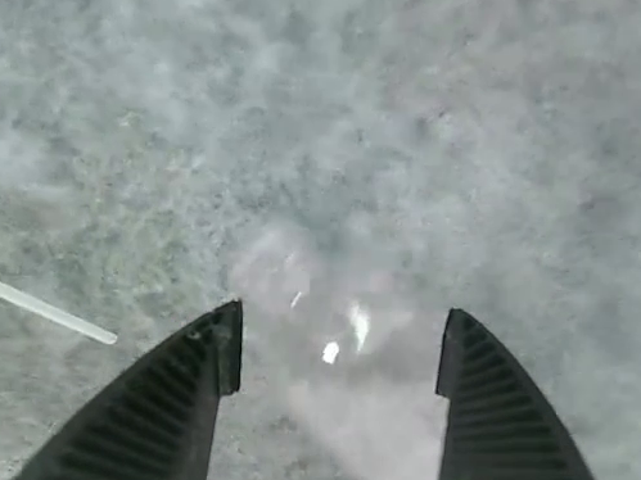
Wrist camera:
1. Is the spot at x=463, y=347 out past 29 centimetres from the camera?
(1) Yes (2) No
2
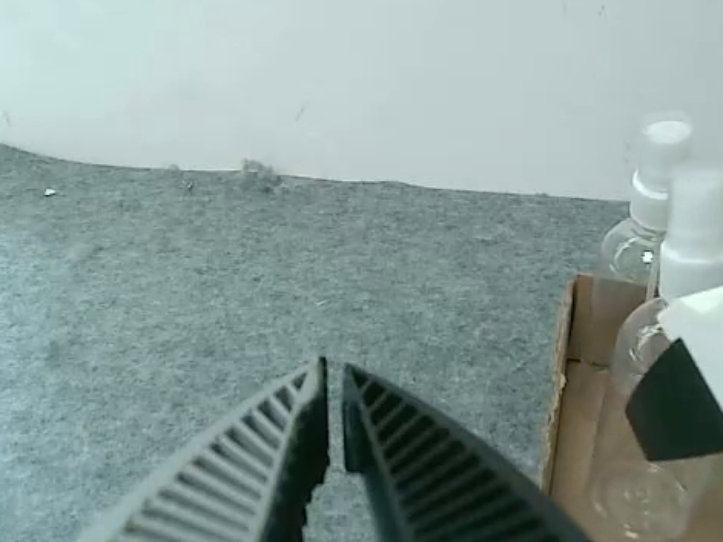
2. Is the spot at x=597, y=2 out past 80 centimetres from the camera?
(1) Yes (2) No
2
